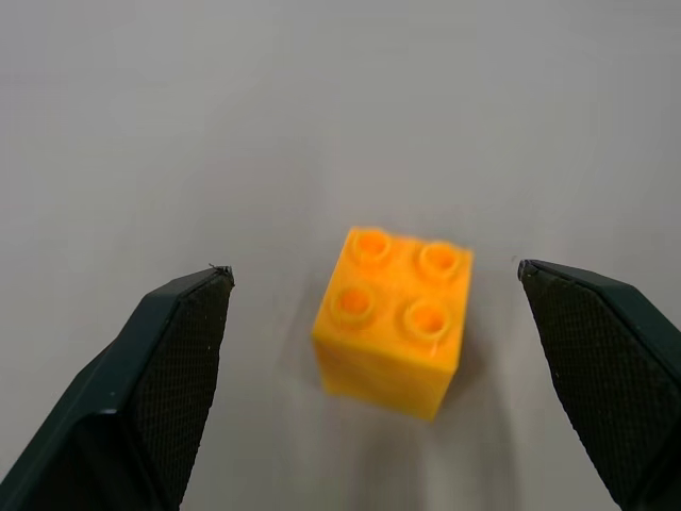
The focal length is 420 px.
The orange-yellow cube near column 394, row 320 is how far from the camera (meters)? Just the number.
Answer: 0.103
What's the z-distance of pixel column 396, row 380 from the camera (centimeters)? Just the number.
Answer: 10.7
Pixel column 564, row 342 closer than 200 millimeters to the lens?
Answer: Yes.
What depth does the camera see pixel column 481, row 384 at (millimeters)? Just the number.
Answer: 122
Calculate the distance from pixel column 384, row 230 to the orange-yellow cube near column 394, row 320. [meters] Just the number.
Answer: 0.056
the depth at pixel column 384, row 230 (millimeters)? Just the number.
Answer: 153
